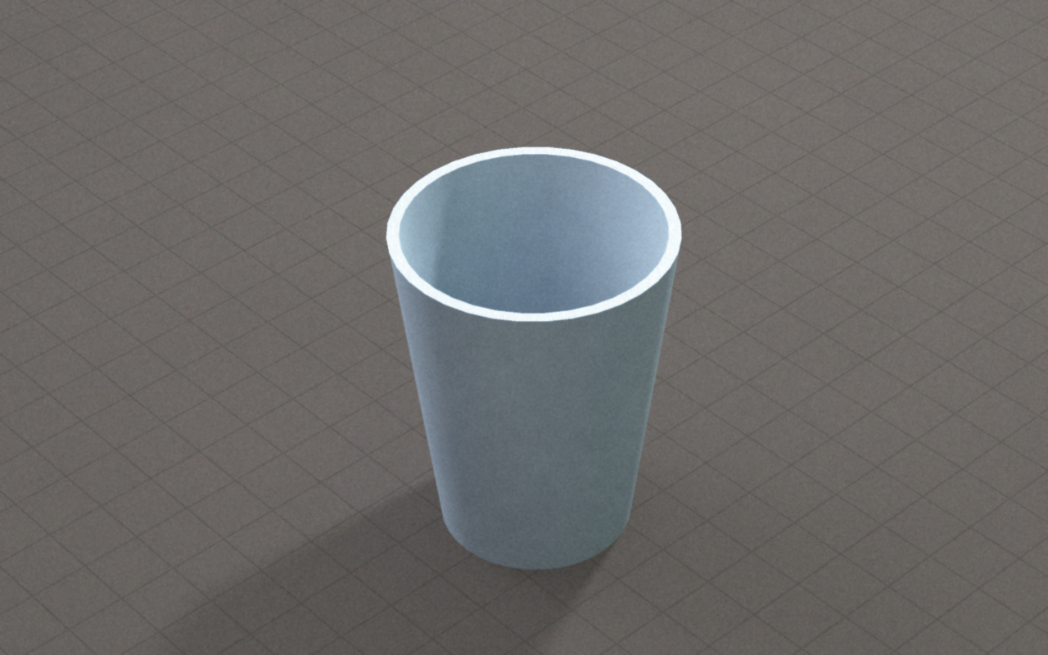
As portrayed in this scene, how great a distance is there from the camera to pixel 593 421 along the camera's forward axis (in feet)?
2.07

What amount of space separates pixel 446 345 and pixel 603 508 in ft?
0.23

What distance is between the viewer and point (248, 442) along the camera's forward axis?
2.325 ft

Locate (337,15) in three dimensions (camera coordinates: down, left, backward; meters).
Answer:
(-0.109, 0.065, -0.887)

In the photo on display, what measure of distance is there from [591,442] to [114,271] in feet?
0.66

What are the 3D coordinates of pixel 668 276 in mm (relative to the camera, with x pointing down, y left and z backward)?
(-13, -35, -620)

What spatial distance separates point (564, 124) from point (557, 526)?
21.3cm

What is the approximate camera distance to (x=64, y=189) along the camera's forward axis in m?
0.81

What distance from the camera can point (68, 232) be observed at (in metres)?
0.79

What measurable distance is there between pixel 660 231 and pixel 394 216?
67mm

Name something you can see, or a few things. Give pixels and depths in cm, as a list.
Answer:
- cup (535, 380): 61.6 cm

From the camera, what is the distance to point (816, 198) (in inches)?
31.43

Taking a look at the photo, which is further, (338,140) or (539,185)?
(338,140)

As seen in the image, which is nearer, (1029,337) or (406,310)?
(406,310)

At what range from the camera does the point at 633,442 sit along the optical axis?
65.2cm

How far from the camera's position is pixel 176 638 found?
0.65 meters

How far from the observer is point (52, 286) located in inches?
30.15

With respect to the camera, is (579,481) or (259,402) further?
(259,402)
